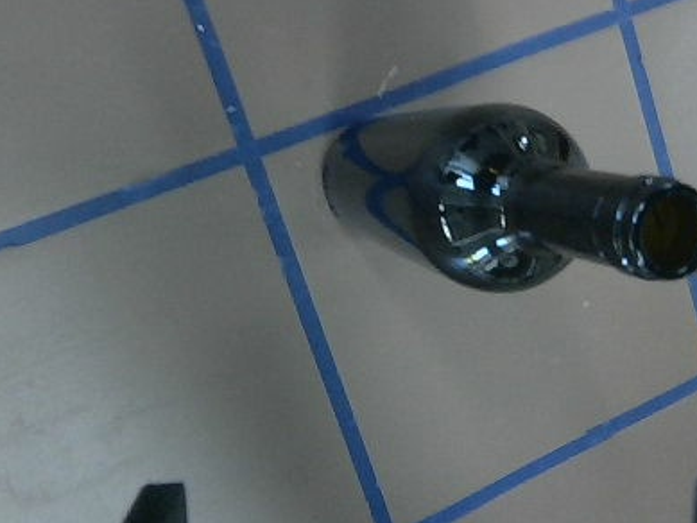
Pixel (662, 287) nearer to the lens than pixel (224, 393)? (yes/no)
no
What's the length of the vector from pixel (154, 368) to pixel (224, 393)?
3.9cm
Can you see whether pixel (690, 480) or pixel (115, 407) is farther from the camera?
pixel (690, 480)
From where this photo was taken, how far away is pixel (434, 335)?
47.9cm
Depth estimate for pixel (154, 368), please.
43.5cm
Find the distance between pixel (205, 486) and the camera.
45.3cm
